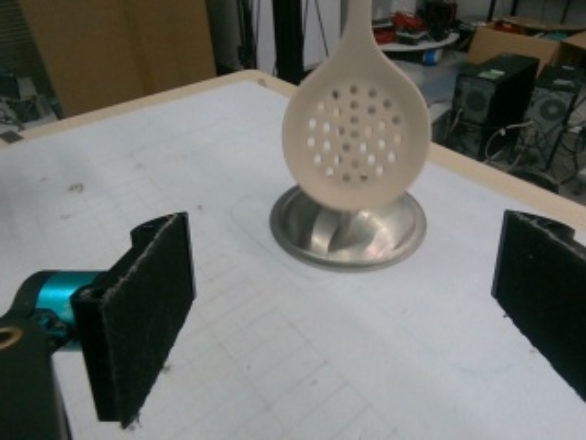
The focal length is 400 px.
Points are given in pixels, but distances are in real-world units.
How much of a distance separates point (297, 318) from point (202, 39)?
2.035 metres

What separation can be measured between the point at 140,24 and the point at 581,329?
213.0 centimetres

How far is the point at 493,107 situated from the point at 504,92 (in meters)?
0.069

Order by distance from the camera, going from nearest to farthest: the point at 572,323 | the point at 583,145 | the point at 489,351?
the point at 572,323, the point at 489,351, the point at 583,145

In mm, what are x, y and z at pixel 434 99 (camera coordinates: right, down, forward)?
(801, -677, 2220)

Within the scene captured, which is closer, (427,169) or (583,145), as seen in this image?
(427,169)

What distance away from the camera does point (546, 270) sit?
0.082 meters

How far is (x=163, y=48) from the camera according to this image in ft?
6.374

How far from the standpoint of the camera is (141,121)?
59.2 cm

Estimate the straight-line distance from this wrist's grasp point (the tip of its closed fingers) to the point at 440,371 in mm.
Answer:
182

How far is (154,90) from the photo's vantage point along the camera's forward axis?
6.642ft

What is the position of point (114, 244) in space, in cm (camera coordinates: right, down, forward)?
(-16.6, 2.3, 37.1)

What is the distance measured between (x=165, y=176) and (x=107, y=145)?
0.132 metres

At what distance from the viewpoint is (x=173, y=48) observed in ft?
6.437

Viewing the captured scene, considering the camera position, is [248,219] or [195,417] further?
[248,219]

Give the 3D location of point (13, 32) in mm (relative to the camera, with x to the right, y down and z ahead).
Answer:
(-1500, -1009, 2151)

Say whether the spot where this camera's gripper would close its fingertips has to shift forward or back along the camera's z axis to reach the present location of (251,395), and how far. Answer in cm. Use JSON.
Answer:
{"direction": "forward", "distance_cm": 13.4}

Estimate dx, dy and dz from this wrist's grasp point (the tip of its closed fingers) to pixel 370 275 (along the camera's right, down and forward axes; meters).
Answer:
(0.051, 0.037, 0.207)

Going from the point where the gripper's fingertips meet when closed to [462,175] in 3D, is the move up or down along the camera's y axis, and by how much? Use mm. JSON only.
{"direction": "up", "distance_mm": 58}

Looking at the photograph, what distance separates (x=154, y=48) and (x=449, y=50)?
212.2 cm

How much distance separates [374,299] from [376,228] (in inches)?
3.07

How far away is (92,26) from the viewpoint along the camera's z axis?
1.754 m

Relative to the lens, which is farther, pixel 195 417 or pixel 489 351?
pixel 489 351

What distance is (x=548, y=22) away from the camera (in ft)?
8.399

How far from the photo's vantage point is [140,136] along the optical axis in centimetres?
55.4

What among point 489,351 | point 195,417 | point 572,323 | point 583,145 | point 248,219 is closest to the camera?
point 572,323

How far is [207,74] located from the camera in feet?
6.958
